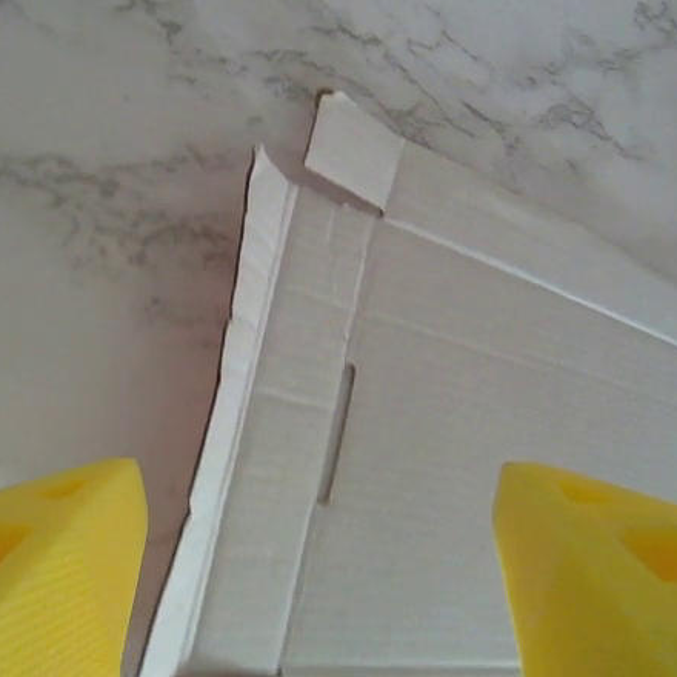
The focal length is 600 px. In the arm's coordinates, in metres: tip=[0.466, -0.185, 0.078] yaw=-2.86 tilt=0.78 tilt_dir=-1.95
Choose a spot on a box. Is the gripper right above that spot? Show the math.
Box: at (431, 331)
Going straight down, the gripper lands at: (187, 439)
Error right in the picture ≈ 0.079 m
Error up in the picture ≈ 0.029 m
Picture right, in the arm's axes = (cos(yaw), sin(yaw)) = (cos(-2.86), sin(-2.86)) = (-0.961, -0.278)
Picture up, in the arm's axes = (-sin(yaw), cos(yaw)) = (0.278, -0.961)
Move = error right * picture right + error up * picture up = 0.079 * (-0.961, -0.278) + 0.029 * (0.278, -0.961) = (-0.068, -0.050) m
Goal = tip + move = (0.466, -0.185) + (-0.068, -0.050) = (0.398, -0.235) m
Length of the move = sqrt((-0.068)^2 + (-0.050)^2) = 0.084 m
Lined up (within 0.02 m)? 0.084 >= 0.02, so no
